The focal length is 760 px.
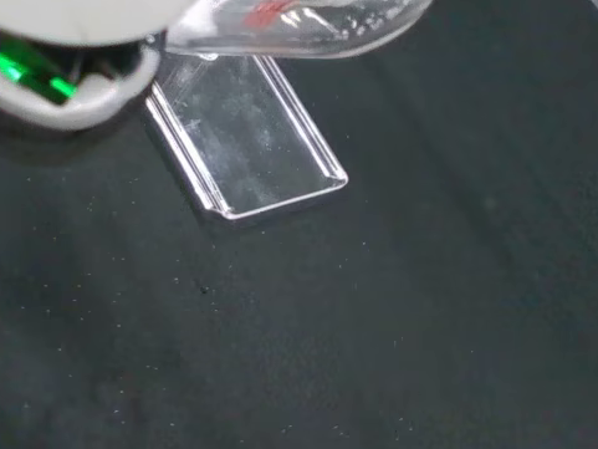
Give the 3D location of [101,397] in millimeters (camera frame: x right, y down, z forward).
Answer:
(-74, 65, 281)

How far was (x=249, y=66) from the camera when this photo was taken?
0.42 meters

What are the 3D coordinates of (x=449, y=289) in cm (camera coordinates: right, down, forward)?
(8.4, 3.6, 43.1)

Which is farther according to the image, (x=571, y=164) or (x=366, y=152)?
(x=571, y=164)

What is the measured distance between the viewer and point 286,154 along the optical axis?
40.4cm

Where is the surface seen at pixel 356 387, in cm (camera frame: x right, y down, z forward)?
(2.6, 7.6, 35.4)

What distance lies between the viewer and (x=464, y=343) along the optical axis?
0.41m

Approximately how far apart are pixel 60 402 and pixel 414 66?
358 mm

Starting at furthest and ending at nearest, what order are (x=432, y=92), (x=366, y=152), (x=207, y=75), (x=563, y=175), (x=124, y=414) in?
(x=563, y=175) → (x=432, y=92) → (x=366, y=152) → (x=207, y=75) → (x=124, y=414)

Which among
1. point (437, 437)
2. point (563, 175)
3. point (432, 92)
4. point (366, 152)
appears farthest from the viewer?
point (563, 175)

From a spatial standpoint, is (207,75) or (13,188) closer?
(13,188)

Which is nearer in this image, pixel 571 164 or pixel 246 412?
pixel 246 412

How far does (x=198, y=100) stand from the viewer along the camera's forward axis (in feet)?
1.27

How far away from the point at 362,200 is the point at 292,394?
0.14 meters

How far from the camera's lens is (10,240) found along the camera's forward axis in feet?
0.96

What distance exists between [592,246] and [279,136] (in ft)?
0.86

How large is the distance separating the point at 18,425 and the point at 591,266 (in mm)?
402

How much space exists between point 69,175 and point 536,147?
1.223 feet

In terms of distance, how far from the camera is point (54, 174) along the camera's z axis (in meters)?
0.32

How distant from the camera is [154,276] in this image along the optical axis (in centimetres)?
32.1

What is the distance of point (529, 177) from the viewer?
1.788ft

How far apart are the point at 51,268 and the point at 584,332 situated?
1.105 ft

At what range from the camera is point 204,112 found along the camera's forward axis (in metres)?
0.39
